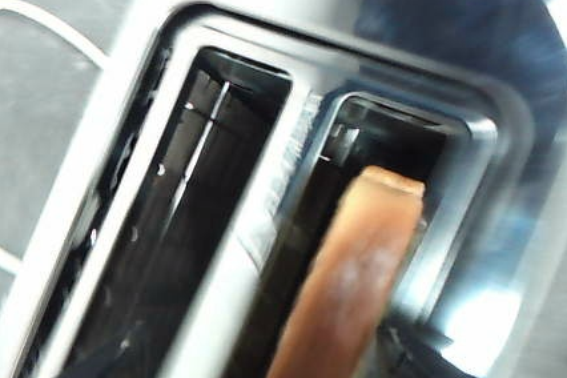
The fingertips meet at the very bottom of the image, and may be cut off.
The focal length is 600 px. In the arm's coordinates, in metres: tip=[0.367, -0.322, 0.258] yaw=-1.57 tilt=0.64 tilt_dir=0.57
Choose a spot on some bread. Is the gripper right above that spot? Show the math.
Bread: at (341, 338)
Going straight down, the gripper lands at: (306, 357)
Gap right in the image ≈ 0.009 m
Gap up in the image ≈ 0.004 m
Image right, in the arm's axes = (cos(yaw), sin(yaw)) = (cos(-1.57), sin(-1.57)) = (0.001, -1.000)
Image up, in the arm's axes = (-sin(yaw), cos(yaw)) = (1.000, 0.001)
Move = gap right * image right + gap up * image up = 0.009 * (0.001, -1.000) + 0.004 * (1.000, 0.001) = (0.004, -0.009) m
Goal = tip + move = (0.367, -0.322) + (0.004, -0.009) = (0.371, -0.331) m
Distance to move = sqrt(0.004^2 + (-0.009)^2) = 0.010 m
Lined up (within 0.02 m)? 0.010 < 0.02, so yes
